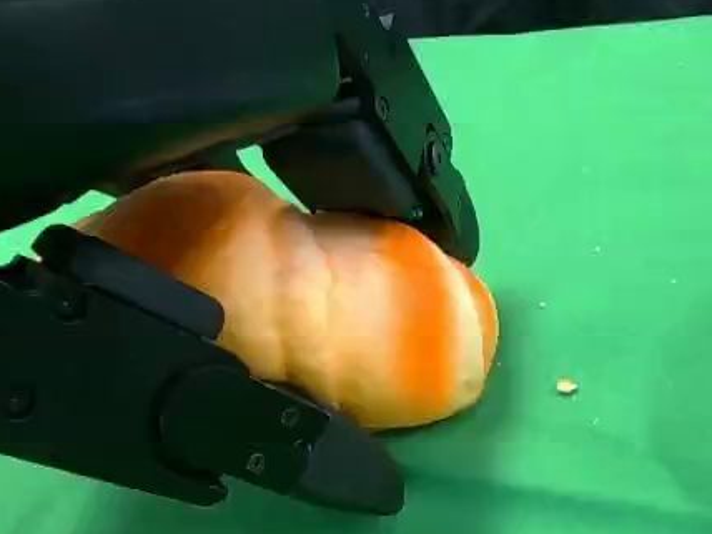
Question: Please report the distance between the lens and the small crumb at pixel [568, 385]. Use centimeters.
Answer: I'd say 14.5 cm.

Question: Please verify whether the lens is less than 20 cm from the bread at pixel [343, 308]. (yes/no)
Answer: Yes.

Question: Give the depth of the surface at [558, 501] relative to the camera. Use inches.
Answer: 4.7 in.

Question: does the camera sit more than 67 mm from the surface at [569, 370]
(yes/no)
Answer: Yes.

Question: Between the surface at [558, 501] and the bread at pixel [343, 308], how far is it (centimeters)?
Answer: My estimate is 5.4 cm.

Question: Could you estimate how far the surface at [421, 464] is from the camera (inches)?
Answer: Depth: 5.3 in.

